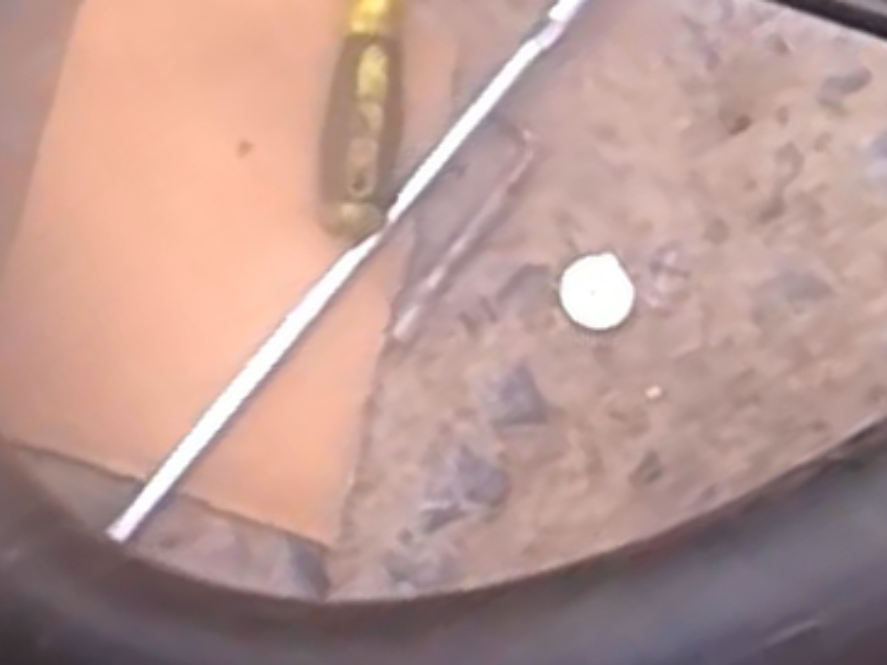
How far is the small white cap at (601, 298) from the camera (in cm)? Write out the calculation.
Edge pixels: (597, 253), (597, 334)
Physical size ≈ 3.0 cm
Size in the image = 334 - 253 = 81 px
Focal length ≈ 1750 px
Distance = focal length × physical size / size in the image = 1750 × 3.0 / 81 = 64.8 cm
